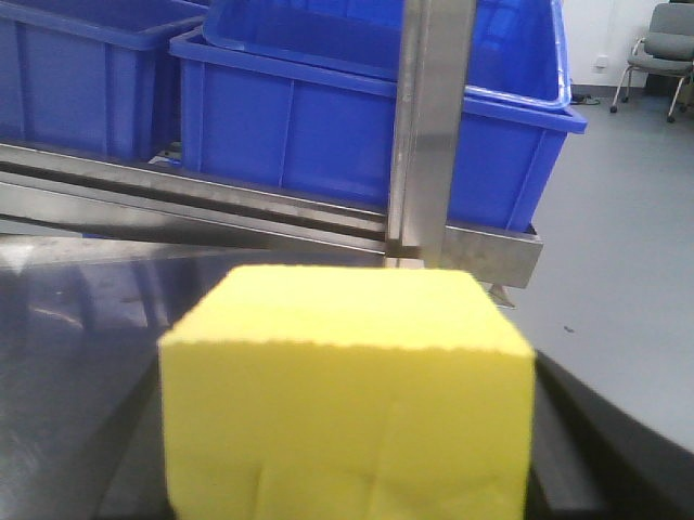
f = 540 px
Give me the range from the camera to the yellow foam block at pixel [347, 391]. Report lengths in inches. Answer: 3.0 inches
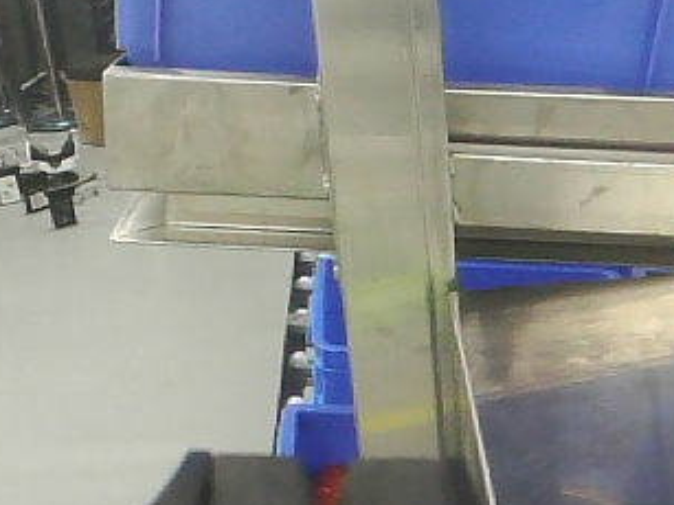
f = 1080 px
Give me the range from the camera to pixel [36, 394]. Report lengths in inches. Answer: 88.5 inches
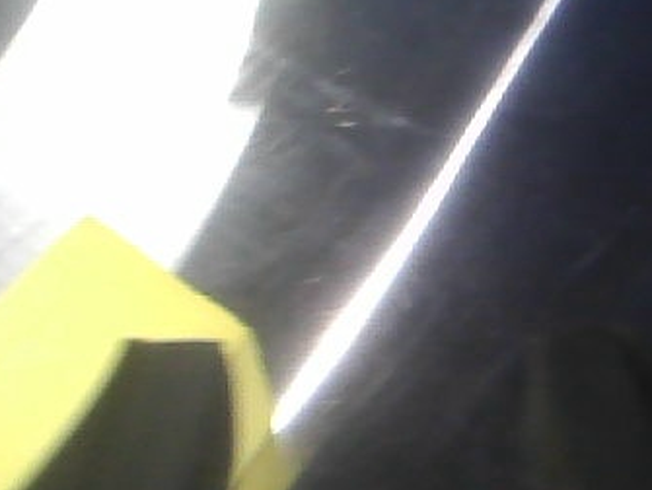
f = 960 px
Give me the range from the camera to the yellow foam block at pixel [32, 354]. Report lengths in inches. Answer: 8.0 inches
